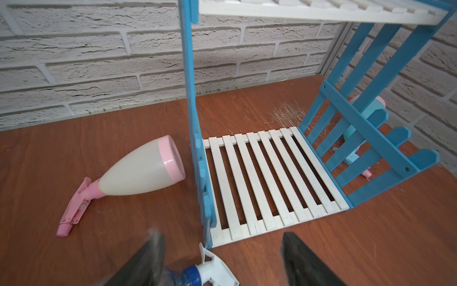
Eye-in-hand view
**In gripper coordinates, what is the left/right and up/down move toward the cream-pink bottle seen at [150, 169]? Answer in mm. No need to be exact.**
The in-plane displacement from the gripper axis to the cream-pink bottle seen at [150, 169] amounts to 121 mm left and 58 mm down.

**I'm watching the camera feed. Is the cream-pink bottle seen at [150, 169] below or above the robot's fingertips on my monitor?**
In the picture, the cream-pink bottle seen at [150, 169] is above the robot's fingertips.

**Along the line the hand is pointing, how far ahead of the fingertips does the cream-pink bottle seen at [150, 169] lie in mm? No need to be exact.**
Approximately 154 mm.

